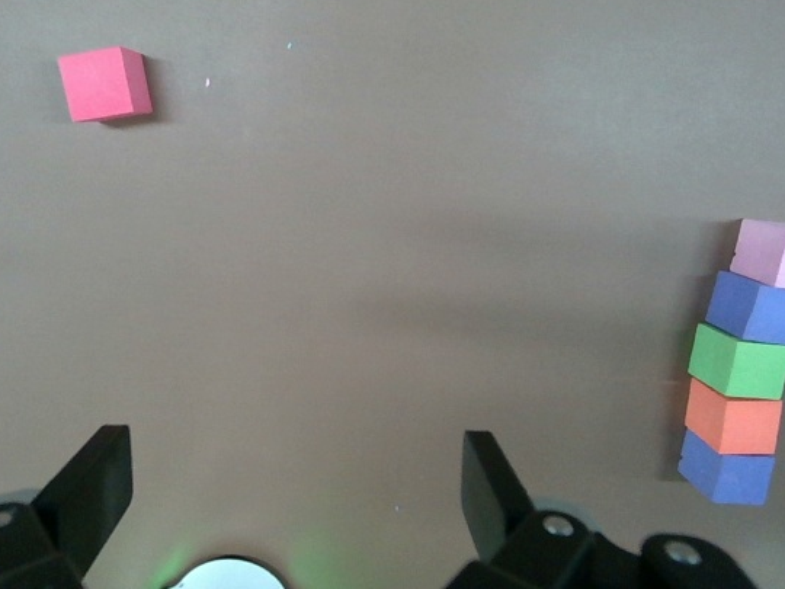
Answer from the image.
Is the width of the pink block at (103,80) above 20 centimeters? No
Which is closest to the camera between the purple block at (727,479) and the pink block at (103,80)? Between the purple block at (727,479) and the pink block at (103,80), the one closer to the camera is the pink block.
Find the depth of the green block at (740,370). Answer in cm. The z-distance from the camera to the green block at (740,370) is 58.0 centimeters.
